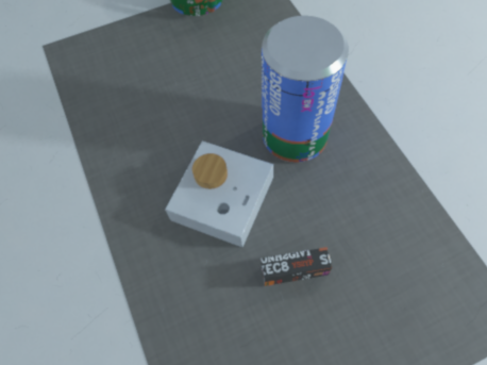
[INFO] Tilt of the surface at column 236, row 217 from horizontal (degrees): 0
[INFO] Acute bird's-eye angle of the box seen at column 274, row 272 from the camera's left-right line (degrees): 9
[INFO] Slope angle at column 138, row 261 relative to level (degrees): 0
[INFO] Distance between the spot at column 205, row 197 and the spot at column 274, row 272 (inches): 4
